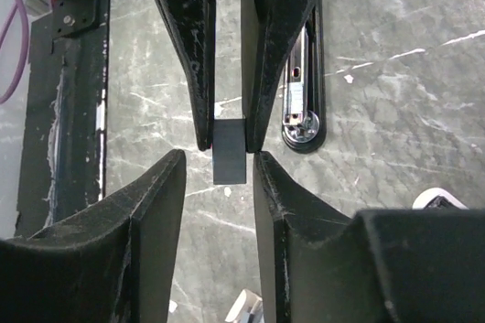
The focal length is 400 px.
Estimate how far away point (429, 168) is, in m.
0.290
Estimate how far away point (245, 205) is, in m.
0.337
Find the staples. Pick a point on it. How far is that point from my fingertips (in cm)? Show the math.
Where the fingertips would meet: pixel (218, 160), depth ≈ 14.9 cm
Staples: pixel (229, 150), depth ≈ 14.2 cm
Ahead = object depth - fingertip depth = 14.2 - 14.9 = -0.7 cm
Right of the fingertips ≈ 0.4 cm
Down from the fingertips ≈ -0.4 cm
Total distance = sqrt(ahead^2 + right^2 + down^2) = sqrt((-0.7)^2 + 0.4^2 + (-0.4)^2) = 0.9 cm
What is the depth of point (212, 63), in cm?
12.1
